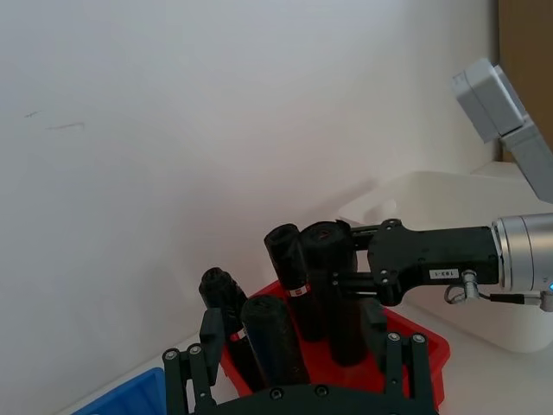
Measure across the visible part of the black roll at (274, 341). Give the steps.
Real span ≈ 3.8 cm
Edge pixels: (253, 349), (296, 334)
Span in pixels = √((296 - 253)² + (349 - 334)²) = 46 px
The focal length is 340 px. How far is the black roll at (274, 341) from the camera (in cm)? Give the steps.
Depth = focal length · real span / span in pixels = 340 · 3.8 / 46 = 28.1 cm
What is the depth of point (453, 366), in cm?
36.3
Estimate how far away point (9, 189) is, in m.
0.397
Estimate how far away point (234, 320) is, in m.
0.367
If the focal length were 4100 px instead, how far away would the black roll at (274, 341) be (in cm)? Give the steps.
Depth = focal length · real span / span in pixels = 4100 · 3.8 / 46 = 338.7 cm
